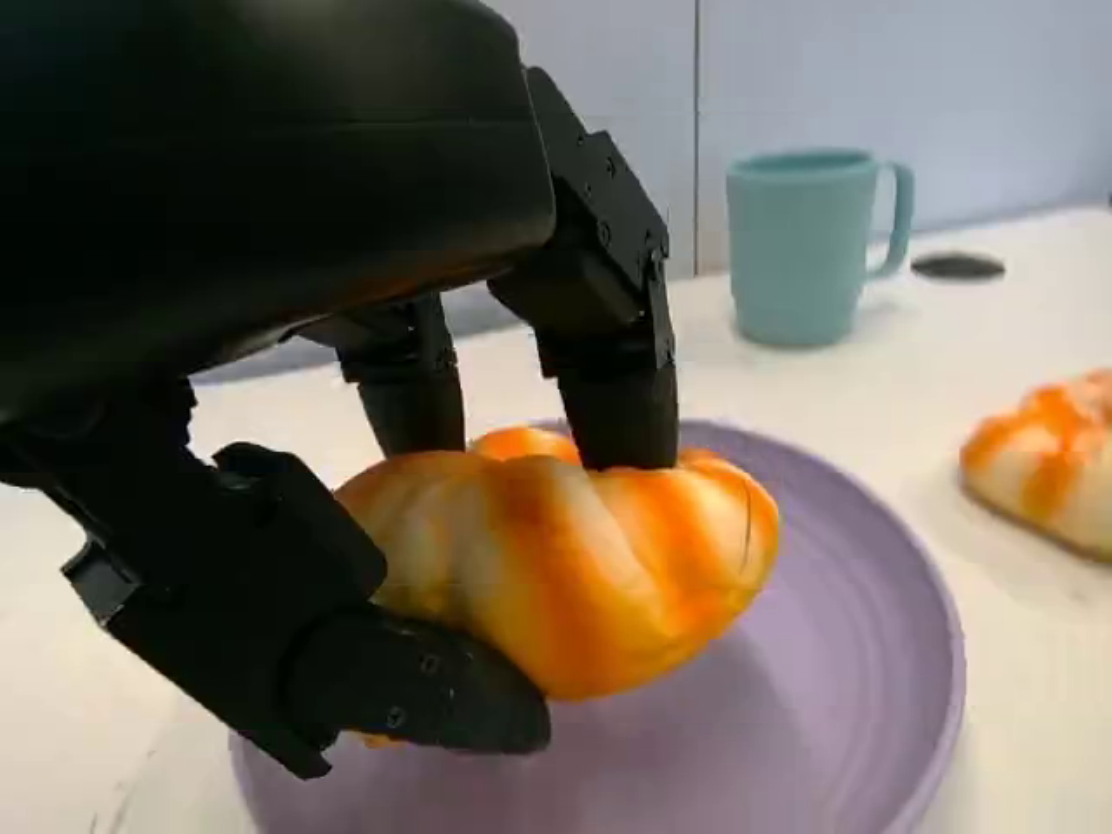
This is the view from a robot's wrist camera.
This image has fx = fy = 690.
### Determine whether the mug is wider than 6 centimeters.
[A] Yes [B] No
[A] Yes

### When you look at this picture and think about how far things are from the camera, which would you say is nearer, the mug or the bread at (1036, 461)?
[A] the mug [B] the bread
[B] the bread

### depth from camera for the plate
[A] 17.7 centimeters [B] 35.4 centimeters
[A] 17.7 centimeters

